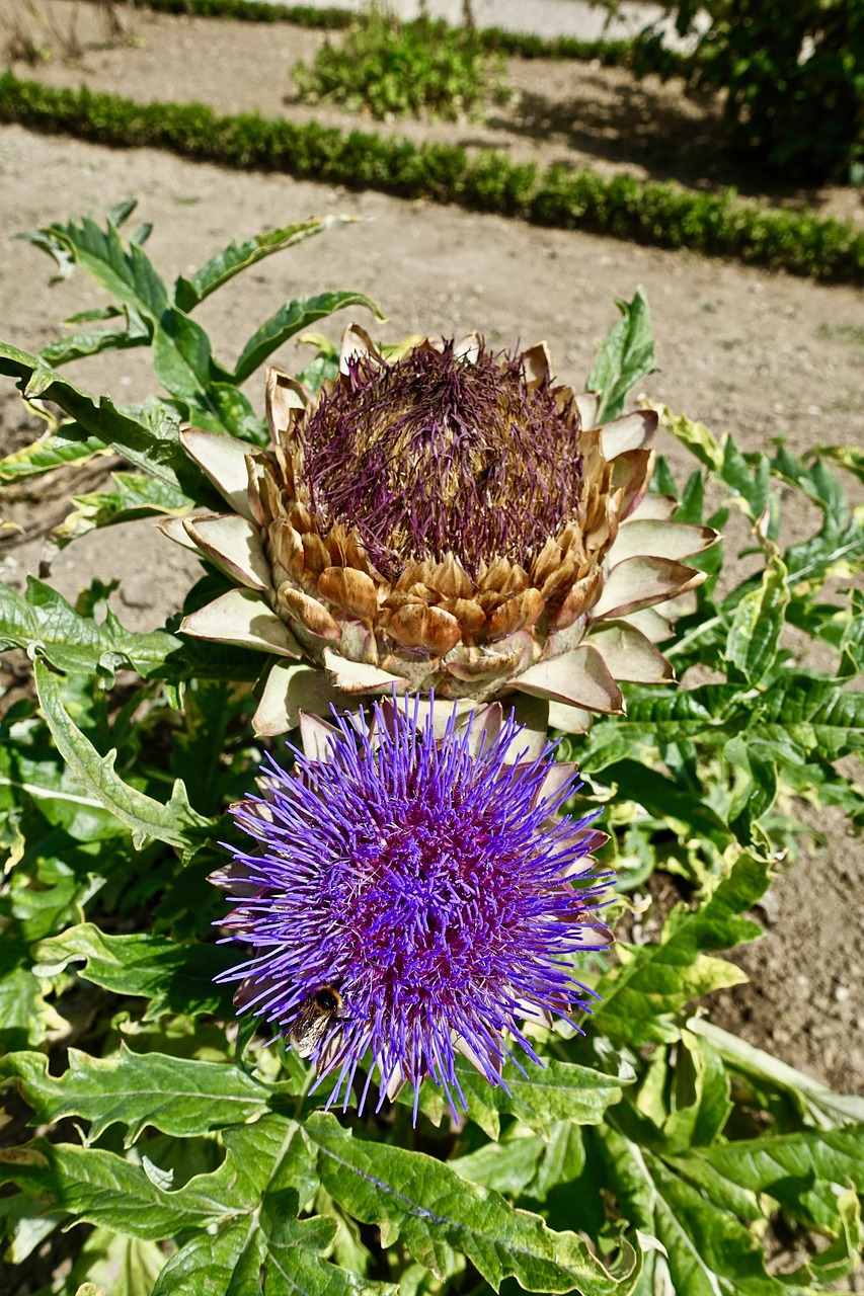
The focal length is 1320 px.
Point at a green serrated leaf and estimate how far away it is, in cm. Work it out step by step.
Location: (530, 1094)
Edges: (400, 1100), (620, 1091)
Span in the image = √((620 - 400)² + (1100 - 1091)²) = 220 px
True span ≈ 5.9 cm
Distance = focal length · true span / span in the image = 1320 · 5.9 / 220 = 35.4 cm
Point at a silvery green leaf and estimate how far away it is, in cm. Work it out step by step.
Location: (142, 967)
Edges: (35, 947), (230, 990)
Span in the image = √((230 - 35)² + (990 - 947)²) = 200 px
True span ≈ 5.6 cm
Distance = focal length · true span / span in the image = 1320 · 5.6 / 200 = 37.0 cm
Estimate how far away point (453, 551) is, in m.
0.34
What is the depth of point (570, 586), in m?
0.34
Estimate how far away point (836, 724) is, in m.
0.39
